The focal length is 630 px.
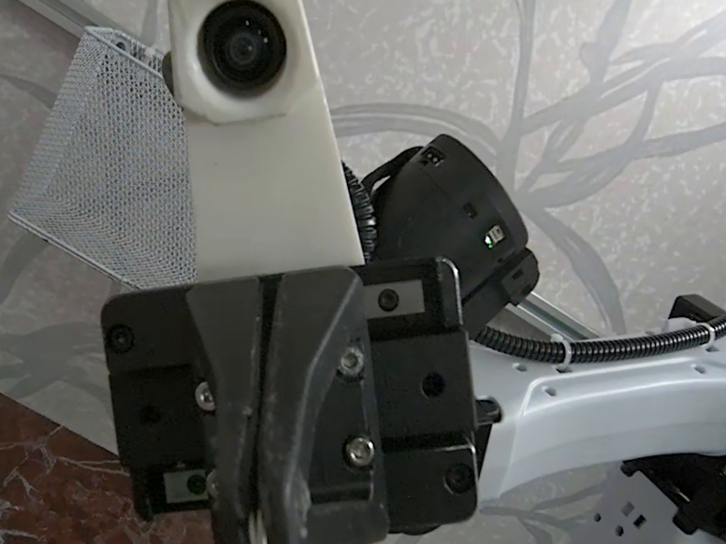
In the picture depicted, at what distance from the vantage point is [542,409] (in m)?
0.321

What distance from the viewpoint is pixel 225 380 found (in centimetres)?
12.0

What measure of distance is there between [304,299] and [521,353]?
22.3cm

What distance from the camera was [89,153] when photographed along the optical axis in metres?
0.622

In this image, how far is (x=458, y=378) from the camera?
179mm

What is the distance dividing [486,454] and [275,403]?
0.691 feet

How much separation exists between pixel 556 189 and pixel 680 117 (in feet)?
0.456

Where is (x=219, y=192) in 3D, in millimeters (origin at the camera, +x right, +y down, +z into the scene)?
(-42, -21, 175)

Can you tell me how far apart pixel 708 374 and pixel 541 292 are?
37.9 centimetres

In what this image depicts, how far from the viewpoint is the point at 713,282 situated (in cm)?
77.1

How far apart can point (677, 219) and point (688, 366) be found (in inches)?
16.38

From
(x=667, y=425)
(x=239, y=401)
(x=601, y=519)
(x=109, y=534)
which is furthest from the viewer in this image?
(x=109, y=534)

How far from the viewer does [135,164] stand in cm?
63.4

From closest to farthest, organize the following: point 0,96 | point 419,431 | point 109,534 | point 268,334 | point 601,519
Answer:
point 268,334 → point 419,431 → point 601,519 → point 109,534 → point 0,96

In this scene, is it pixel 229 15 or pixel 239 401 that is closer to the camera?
pixel 239 401

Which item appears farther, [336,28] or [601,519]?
[336,28]

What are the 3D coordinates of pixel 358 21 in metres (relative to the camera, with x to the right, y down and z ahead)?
(-0.009, -0.234, 0.644)

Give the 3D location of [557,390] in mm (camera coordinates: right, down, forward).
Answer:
(95, 57, 336)

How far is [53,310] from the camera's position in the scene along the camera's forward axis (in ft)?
2.235

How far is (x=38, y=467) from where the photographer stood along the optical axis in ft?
1.904

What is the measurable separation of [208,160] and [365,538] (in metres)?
0.099

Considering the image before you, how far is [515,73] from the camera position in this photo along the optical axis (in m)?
0.679

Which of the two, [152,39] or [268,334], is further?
[152,39]
